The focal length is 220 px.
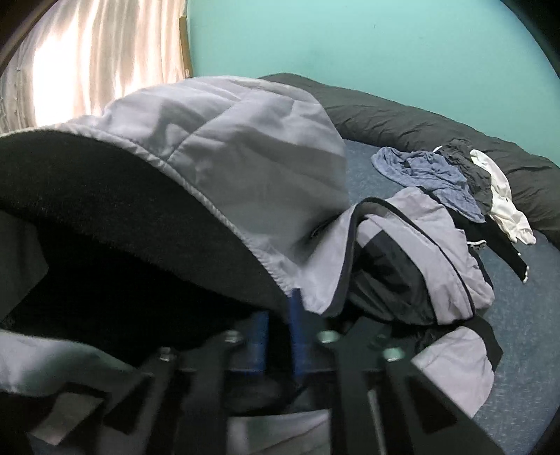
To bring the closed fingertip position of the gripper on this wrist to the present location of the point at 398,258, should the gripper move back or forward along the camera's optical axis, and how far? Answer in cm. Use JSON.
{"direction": "forward", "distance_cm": 3.8}

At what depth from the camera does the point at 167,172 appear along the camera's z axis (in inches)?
2.75

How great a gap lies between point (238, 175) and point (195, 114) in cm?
3.7

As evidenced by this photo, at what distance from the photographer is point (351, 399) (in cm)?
4.6

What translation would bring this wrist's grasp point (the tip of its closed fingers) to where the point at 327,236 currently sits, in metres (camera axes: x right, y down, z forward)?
(0.037, -0.040, 0.034)

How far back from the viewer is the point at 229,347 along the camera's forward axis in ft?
0.235

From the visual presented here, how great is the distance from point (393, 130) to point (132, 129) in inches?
28.86

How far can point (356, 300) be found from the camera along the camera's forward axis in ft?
0.550

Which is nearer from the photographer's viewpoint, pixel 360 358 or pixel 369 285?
pixel 360 358

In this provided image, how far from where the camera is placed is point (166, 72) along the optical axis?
44.23 inches

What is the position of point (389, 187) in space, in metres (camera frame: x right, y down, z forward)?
(0.262, -0.127, 0.450)

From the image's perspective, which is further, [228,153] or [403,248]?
[403,248]

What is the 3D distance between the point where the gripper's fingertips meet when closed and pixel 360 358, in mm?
71

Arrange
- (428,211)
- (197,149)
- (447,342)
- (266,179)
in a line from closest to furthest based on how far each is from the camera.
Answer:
(197,149) → (266,179) → (447,342) → (428,211)

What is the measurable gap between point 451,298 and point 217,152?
226 millimetres

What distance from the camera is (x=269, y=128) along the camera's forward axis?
0.106 meters

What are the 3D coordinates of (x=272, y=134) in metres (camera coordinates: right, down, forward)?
(-0.003, -0.058, 0.107)

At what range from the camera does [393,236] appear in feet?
0.581

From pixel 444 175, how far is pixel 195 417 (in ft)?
1.938

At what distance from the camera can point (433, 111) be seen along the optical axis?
614 millimetres

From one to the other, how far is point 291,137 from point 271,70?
1261 millimetres

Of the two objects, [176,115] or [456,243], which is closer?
[176,115]

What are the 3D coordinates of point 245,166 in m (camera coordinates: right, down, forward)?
(-0.016, -0.037, 0.101)

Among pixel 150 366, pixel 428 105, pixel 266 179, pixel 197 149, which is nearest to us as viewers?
pixel 150 366

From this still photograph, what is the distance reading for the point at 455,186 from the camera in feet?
1.204

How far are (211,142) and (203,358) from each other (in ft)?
0.281

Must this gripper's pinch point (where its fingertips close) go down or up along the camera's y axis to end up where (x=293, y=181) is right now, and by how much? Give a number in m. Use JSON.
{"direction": "up", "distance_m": 0.074}
